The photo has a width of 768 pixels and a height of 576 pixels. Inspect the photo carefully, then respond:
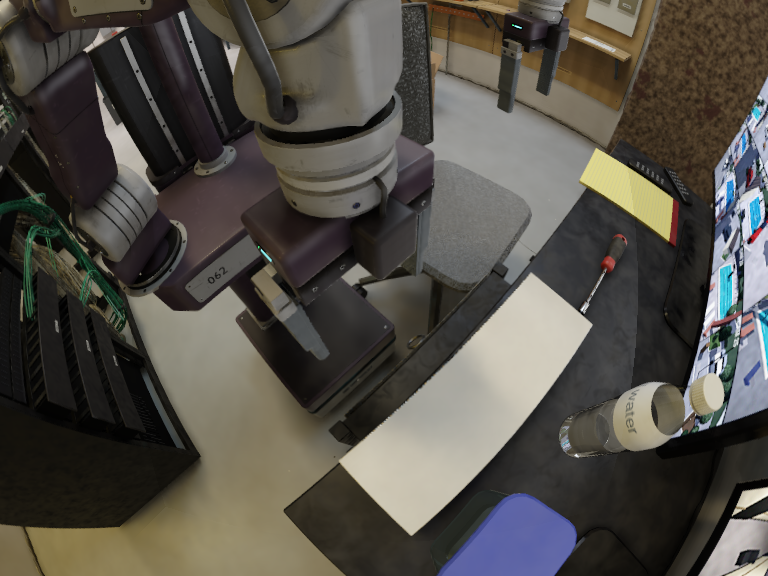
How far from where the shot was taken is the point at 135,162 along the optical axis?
7.152 ft

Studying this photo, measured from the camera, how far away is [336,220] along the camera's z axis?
6.14 inches

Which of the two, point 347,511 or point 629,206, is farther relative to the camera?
point 629,206

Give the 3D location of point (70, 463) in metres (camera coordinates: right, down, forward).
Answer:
(-0.872, 0.488, 0.495)

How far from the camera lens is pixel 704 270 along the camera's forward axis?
50.7 cm

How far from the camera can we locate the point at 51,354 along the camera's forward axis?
0.489 m

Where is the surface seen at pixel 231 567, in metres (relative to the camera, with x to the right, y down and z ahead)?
(-0.579, 1.061, 0.803)

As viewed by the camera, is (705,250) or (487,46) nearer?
(705,250)

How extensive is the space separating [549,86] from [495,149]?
1.607 m

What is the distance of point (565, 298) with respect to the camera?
51.0 cm

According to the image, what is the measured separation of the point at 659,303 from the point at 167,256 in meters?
0.897

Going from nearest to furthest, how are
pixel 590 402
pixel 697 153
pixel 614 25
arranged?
1. pixel 590 402
2. pixel 697 153
3. pixel 614 25

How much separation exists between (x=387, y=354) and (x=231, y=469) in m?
0.769

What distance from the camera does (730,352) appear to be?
0.249 metres

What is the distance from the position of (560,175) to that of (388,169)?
2.048 meters

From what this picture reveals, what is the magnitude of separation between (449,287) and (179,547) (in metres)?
1.462

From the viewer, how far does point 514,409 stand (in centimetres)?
34.2

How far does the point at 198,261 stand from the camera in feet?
1.335

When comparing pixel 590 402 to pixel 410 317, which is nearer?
pixel 590 402

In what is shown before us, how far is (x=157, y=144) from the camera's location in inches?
17.56

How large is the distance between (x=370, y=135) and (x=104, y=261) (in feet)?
1.537

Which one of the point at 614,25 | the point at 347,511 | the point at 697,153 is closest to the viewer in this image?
the point at 347,511

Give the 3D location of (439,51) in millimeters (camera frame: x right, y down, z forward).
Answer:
(510, -2172, 2390)
